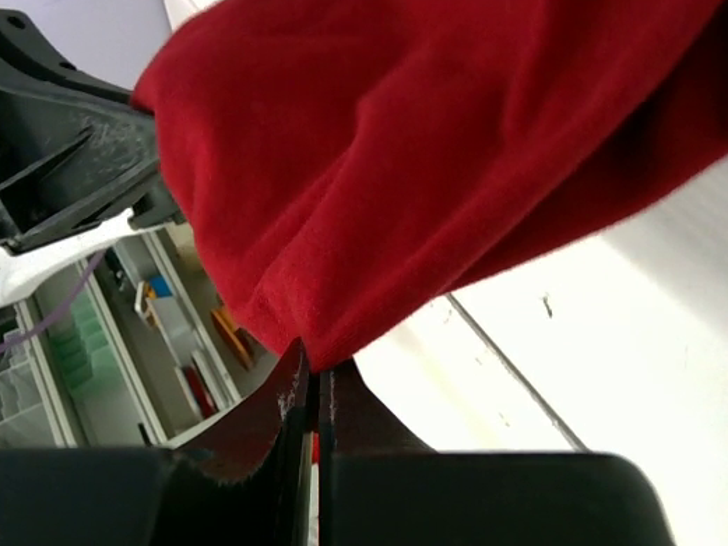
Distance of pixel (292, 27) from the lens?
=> 8.1 inches from the camera.
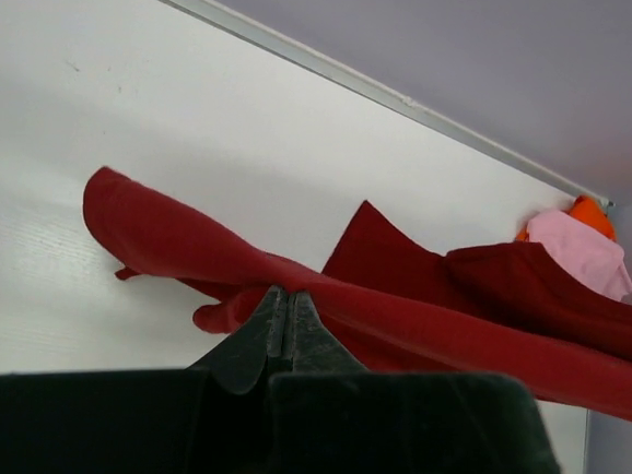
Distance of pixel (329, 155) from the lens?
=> 25.2 inches from the camera.
